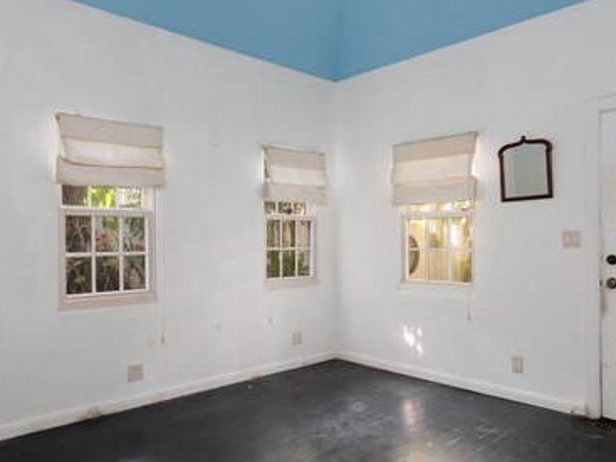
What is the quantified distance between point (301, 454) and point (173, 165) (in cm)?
237

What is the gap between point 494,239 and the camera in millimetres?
4259

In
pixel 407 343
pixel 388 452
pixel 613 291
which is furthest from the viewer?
pixel 407 343

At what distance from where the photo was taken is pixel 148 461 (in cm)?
289

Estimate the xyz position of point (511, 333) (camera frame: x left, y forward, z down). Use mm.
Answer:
(-1580, 4165, 808)

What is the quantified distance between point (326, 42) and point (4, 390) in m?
4.02

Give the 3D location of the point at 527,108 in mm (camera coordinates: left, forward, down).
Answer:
(-1663, 4071, -937)

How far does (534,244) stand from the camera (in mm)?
4048

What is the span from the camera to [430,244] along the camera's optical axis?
188 inches

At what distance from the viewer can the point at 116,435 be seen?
3229mm

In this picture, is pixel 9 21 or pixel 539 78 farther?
pixel 539 78

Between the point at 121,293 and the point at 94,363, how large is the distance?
1.78ft

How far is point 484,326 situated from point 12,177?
3736 millimetres

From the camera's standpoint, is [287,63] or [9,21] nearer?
[9,21]

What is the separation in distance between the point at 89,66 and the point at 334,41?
8.01 feet

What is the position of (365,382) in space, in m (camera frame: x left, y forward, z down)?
(-0.49, 4.54, 1.33)

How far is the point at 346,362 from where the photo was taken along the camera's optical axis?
5.22m

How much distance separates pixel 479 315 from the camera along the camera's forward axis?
4344 millimetres

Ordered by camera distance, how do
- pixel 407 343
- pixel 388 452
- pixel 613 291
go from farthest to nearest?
pixel 407 343, pixel 613 291, pixel 388 452

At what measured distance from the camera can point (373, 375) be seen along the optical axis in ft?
15.6

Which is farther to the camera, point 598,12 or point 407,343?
point 407,343

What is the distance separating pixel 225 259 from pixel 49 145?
1.71m

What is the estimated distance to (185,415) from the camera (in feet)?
11.9
